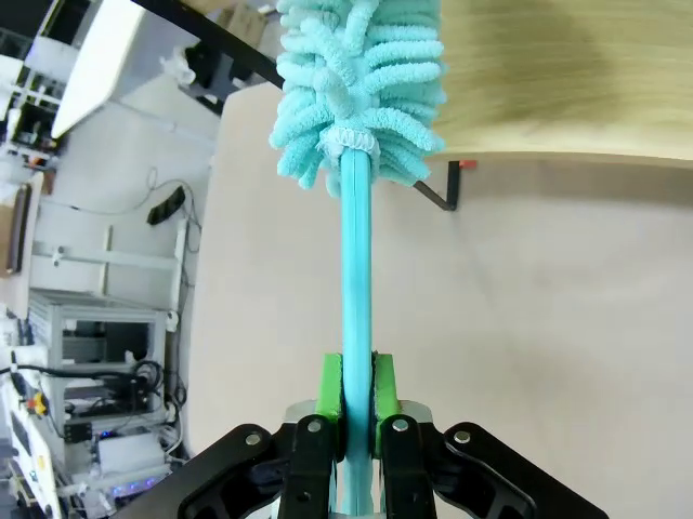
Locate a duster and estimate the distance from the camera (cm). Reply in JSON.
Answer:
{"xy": [356, 217], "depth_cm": 12.4}

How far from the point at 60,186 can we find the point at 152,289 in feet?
8.413

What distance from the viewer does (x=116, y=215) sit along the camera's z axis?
8.040 feet

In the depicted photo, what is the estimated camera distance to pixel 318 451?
0.303ft

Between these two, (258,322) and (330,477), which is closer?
(330,477)

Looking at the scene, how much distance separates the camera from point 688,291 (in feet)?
0.872

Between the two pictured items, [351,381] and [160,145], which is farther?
[160,145]

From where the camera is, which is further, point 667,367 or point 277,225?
point 277,225

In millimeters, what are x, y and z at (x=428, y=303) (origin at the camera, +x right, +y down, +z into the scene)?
(79, 38, 397)

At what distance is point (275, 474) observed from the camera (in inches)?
3.74

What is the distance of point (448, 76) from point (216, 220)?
0.437m

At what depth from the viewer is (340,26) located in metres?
0.123

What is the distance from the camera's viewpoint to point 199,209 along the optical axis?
6.394ft

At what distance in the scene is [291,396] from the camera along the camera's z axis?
0.474m

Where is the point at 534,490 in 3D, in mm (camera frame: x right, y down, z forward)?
(44, 54, 77)

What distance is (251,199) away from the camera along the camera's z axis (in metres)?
0.537

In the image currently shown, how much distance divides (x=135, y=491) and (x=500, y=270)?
7.131 ft

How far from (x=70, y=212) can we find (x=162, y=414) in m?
2.435
